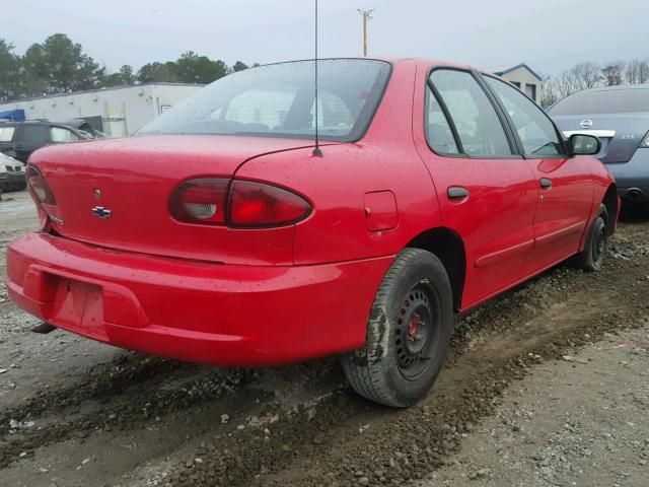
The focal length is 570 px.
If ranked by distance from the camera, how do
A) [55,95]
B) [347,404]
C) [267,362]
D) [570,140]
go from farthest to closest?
[55,95], [570,140], [347,404], [267,362]

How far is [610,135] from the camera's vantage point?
240 inches

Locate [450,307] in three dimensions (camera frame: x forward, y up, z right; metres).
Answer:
(2.70, -0.31, 0.60)

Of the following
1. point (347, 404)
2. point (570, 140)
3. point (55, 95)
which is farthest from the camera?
point (55, 95)

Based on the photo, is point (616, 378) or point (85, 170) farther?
point (616, 378)

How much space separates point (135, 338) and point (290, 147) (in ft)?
2.92

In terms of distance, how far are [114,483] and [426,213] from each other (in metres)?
1.59

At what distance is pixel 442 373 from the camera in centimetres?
291

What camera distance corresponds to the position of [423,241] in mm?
2602

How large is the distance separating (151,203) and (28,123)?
15279 millimetres

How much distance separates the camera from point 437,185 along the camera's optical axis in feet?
8.20

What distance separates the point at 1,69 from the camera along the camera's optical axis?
6981cm

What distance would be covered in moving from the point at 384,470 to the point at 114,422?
47.3 inches

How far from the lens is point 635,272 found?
15.3ft

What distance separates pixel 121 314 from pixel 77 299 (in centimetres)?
30

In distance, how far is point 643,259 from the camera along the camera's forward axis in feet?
16.5

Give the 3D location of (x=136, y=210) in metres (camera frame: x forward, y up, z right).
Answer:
(2.07, 0.12, -0.68)

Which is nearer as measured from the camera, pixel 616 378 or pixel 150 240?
pixel 150 240

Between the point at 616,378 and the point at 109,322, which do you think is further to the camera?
the point at 616,378

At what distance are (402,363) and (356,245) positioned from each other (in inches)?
28.0

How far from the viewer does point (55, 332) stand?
3.61 meters

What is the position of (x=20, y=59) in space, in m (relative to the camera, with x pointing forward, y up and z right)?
(71.19, 23.01, -37.98)

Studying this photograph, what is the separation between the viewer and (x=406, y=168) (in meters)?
2.37
